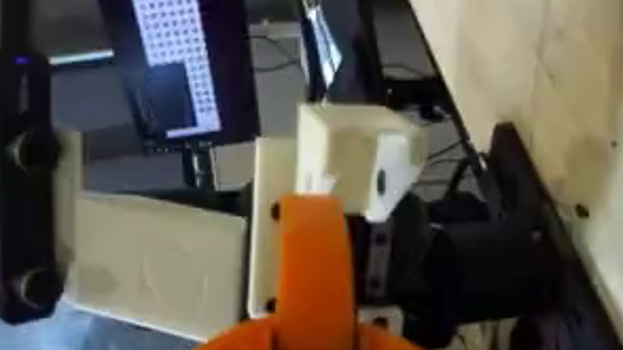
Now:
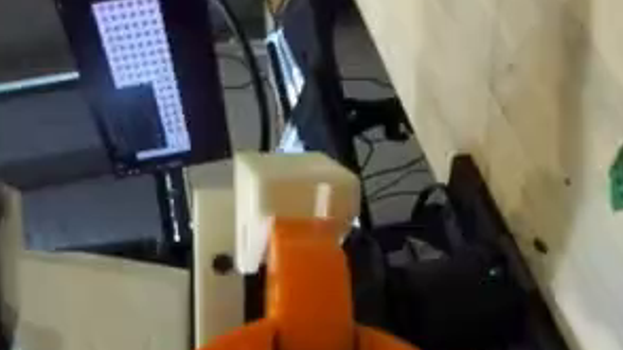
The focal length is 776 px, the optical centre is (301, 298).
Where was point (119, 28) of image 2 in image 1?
[154, 6]
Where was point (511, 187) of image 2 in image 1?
[554, 154]
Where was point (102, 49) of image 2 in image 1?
[137, 27]
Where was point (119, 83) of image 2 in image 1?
[152, 62]
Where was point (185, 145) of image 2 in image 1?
[214, 125]
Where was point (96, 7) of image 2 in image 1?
out of view
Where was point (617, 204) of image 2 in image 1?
out of view
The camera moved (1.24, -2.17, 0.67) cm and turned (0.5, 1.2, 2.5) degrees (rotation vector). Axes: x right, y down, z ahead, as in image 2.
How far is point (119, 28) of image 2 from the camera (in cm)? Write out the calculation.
Same point in image 1: (154, 6)
Lens distortion: small
Corrected for the turn = (154, 6) rotated by (-0.5, -1.2, -2.5) degrees = (125, 19)
Disparity in y = 19 − 28 = -9 px, too small to triangulate
Depth ≈ 172.9 cm
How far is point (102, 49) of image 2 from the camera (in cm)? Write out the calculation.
Same point in image 1: (137, 27)
Lens distortion: small
Corrected for the turn = (137, 27) rotated by (-0.5, -1.2, -2.5) degrees = (109, 41)
Disparity in y = 41 − 49 = -8 px, too small to triangulate
Depth ≈ 174.9 cm
